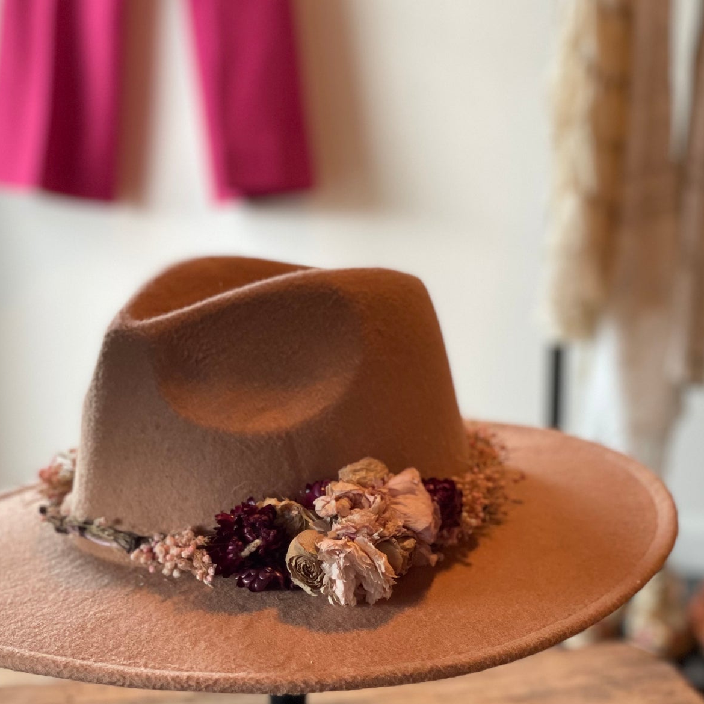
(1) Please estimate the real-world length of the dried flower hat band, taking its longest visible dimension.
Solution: It measures roughly 0.198 m.
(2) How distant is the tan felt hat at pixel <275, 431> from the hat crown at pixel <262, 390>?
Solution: Estimated: 0.027 m.
